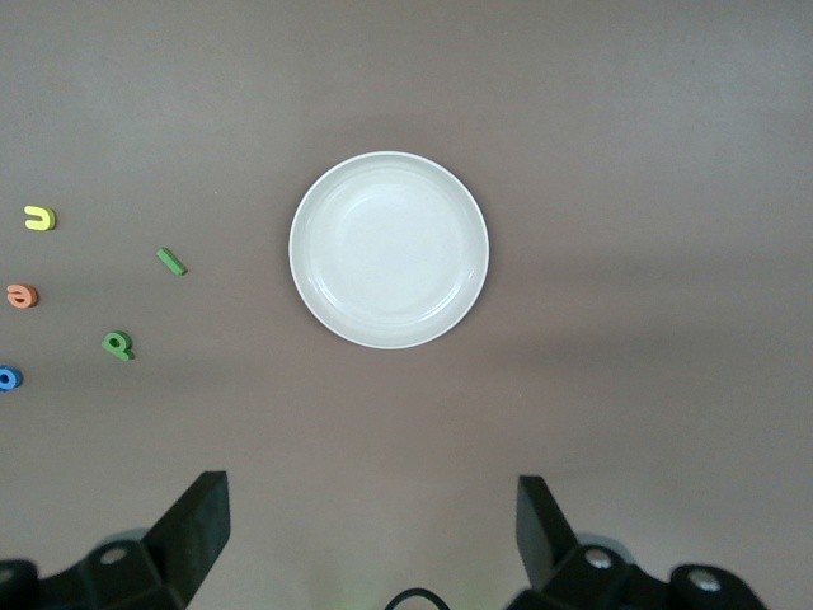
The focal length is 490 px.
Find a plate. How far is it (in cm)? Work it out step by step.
Location: (388, 247)
Opposite edges: (344, 161), (433, 338)
Size in the image = sqrt((433 - 344)^2 + (338 - 161)^2) = 198 px
True size: about 19.9 cm
Distance from the camera = focal length * true size / size in the image = 490 * 19.9 / 198 = 49.2 cm
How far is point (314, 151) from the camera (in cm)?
48.7
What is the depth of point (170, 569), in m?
0.11
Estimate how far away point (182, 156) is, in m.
0.49
